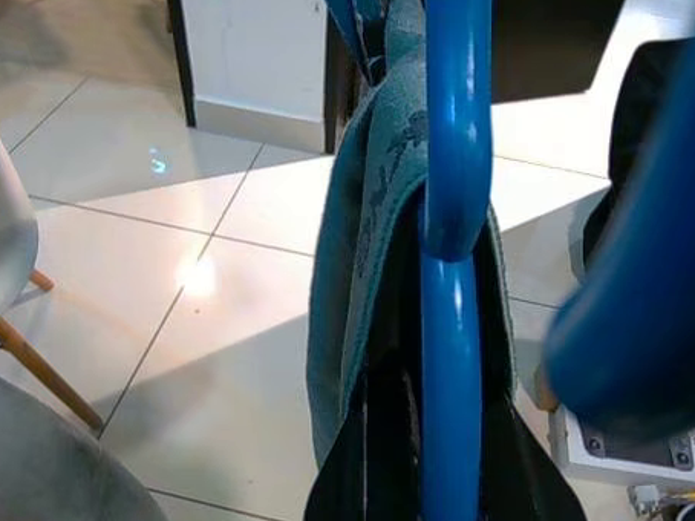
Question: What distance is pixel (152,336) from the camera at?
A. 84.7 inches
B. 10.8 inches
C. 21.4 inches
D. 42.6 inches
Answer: D

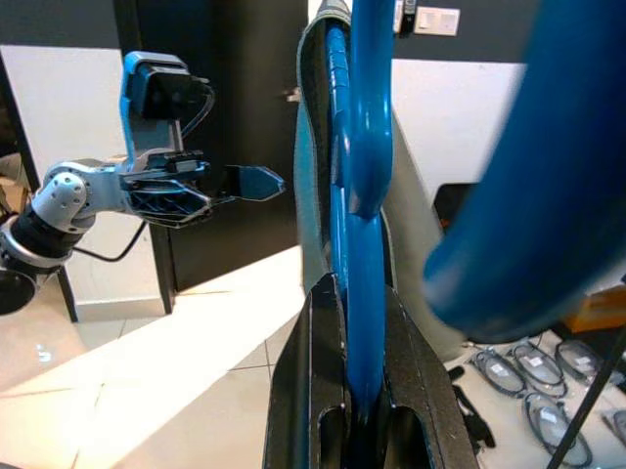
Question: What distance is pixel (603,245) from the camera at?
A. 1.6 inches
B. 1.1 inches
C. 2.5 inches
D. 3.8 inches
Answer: C

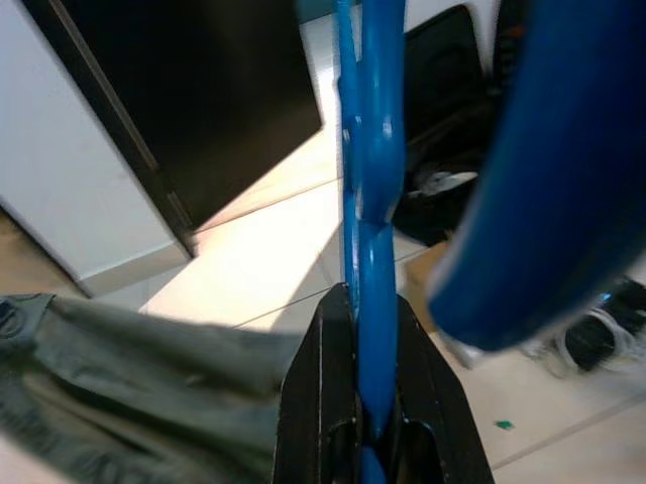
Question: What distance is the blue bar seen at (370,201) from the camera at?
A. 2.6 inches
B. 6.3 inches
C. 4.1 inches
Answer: A

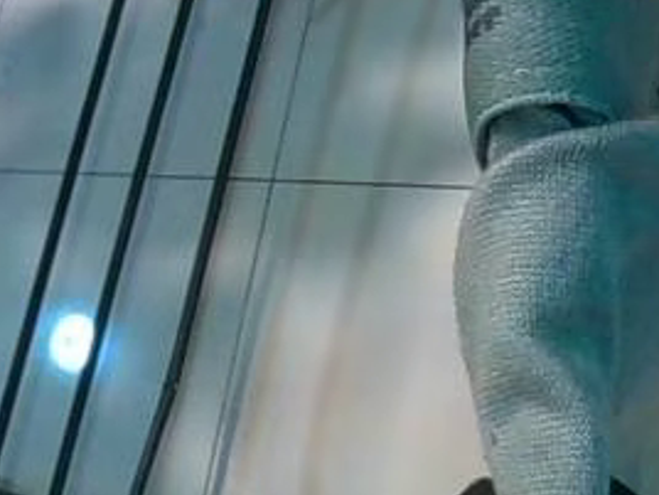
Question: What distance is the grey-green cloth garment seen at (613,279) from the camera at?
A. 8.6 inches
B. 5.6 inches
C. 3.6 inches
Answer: C

